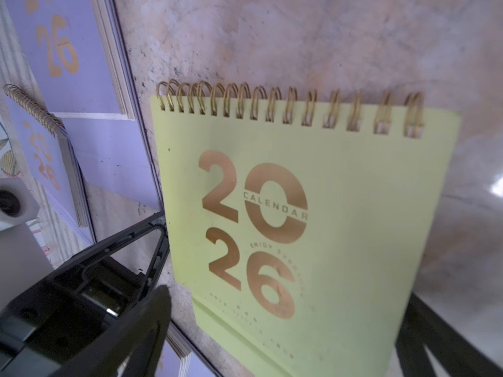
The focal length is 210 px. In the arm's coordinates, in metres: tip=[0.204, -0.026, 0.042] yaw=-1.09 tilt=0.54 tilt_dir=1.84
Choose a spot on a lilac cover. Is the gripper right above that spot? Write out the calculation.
Lilac cover: pixel (82, 92)
Spot straight below the gripper: (285, 285)
Error right in the picture ~ -0.192 m
Error up in the picture ~ 0.083 m
Picture right, in the arm's axes = (cos(yaw), sin(yaw)) = (cos(-1.09), sin(-1.09)) = (0.462, -0.887)
Picture up, in the arm's axes = (-sin(yaw), cos(yaw)) = (0.887, 0.462)
Move = error right * picture right + error up * picture up = -0.192 * (0.462, -0.887) + 0.083 * (0.887, 0.462) = (-0.015, 0.209) m
New position = tip + move = (0.204, -0.026) + (-0.015, 0.209) = (0.189, 0.183) m
Distance to move = sqrt((-0.015)**2 + 0.209**2) = 0.210 m
Lined up (within 0.02 m)? 0.210 >= 0.02, so no
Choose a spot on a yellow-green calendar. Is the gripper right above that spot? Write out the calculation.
Yellow-green calendar: pixel (302, 187)
Spot straight below the gripper: (285, 285)
Error right in the picture ~ 0.006 m
Error up in the picture ~ 0.049 m
Picture right, in the arm's axes = (cos(yaw), sin(yaw)) = (cos(-1.09), sin(-1.09)) = (0.462, -0.887)
Picture up, in the arm's axes = (-sin(yaw), cos(yaw)) = (0.887, 0.462)
Move = error right * picture right + error up * picture up = 0.006 * (0.462, -0.887) + 0.049 * (0.887, 0.462) = (0.046, 0.017) m
New position = tip + move = (0.204, -0.026) + (0.046, 0.017) = (0.250, -0.009) m
Distance to move = sqrt(0.046**2 + 0.017**2) = 0.049 m
Lined up (within 0.02 m)? 0.049 >= 0.02, so no
